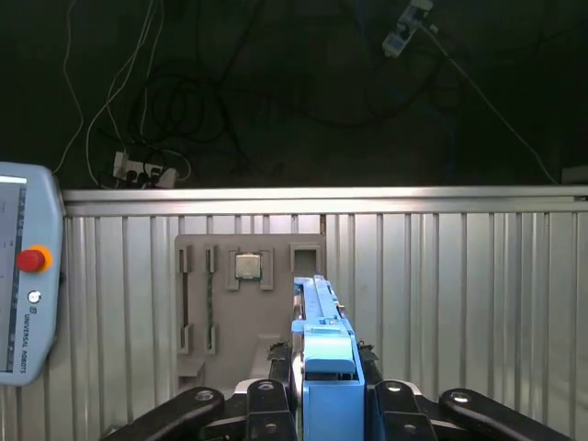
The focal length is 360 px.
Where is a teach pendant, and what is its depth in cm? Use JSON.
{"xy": [23, 276], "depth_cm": 47.1}
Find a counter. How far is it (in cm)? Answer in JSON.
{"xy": [459, 303], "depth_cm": 51.1}
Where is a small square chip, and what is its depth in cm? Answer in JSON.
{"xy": [245, 266], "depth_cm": 48.8}
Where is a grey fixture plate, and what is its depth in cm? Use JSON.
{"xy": [247, 334], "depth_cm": 50.2}
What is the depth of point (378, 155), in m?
1.325
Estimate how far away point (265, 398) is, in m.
0.106
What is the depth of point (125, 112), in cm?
132.1
